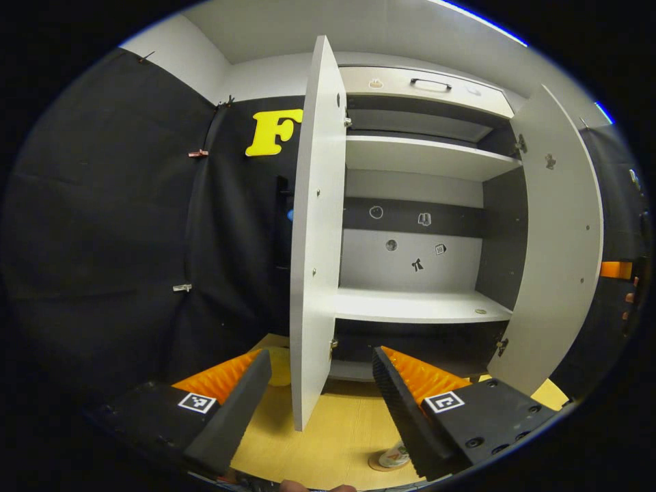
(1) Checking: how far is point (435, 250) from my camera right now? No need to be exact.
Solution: 51 cm
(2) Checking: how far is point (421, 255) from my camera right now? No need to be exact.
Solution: 52 cm
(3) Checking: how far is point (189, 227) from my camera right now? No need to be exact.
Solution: 74 cm
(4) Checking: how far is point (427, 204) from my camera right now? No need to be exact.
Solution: 51 cm
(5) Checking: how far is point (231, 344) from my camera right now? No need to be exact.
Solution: 76 cm
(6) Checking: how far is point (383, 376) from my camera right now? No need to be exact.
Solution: 10 cm
